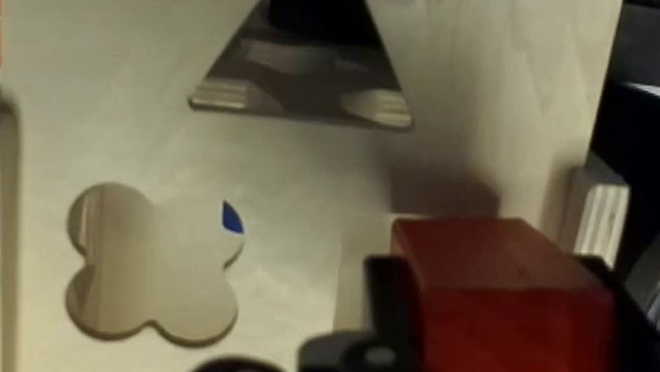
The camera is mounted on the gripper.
**Question:** Check which of the lid at (111, 16) and the red rectangular block at (513, 362) is farther from the camera.
**Answer:** the lid

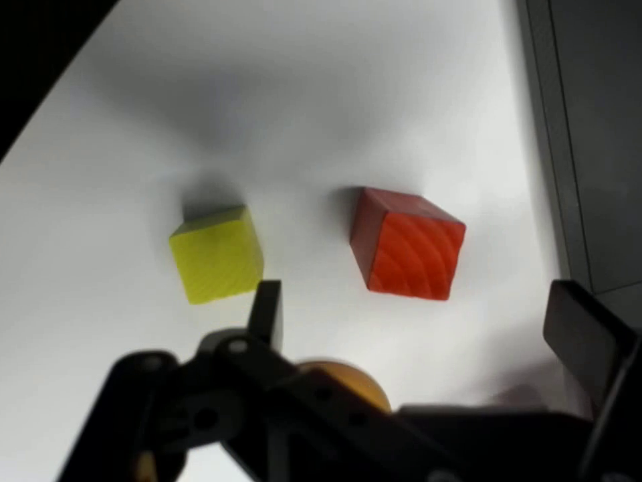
**Question:** Check which of the red block at (419, 254) and the yellow cube at (215, 258) is farther from the camera.
**Answer:** the yellow cube

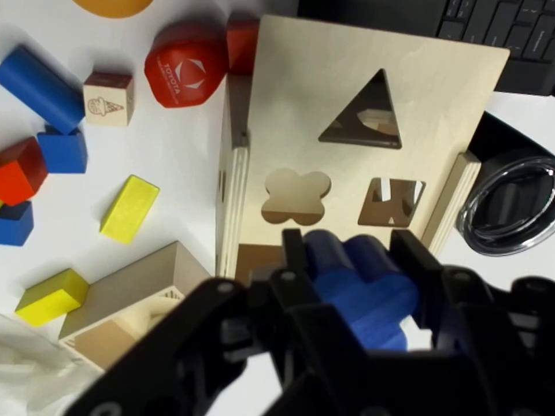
**Question:** Check which of the blue cross at (367, 297) and the point at (440, 150) is farther from the camera.
**Answer:** the point at (440, 150)

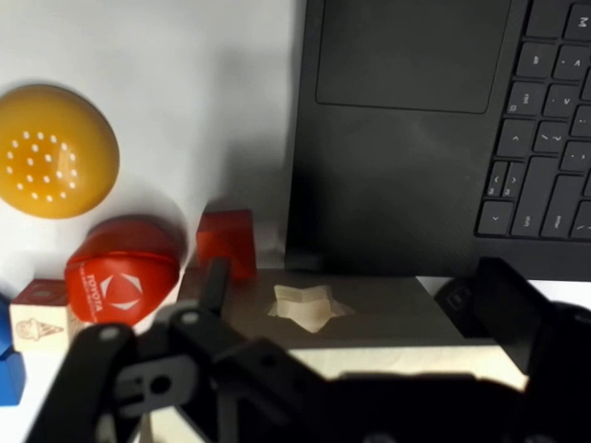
**Question:** Check which of the point at (531, 312) and the red apple-shaped ball at (120, 277) is farther from the camera.
**Answer:** the red apple-shaped ball at (120, 277)

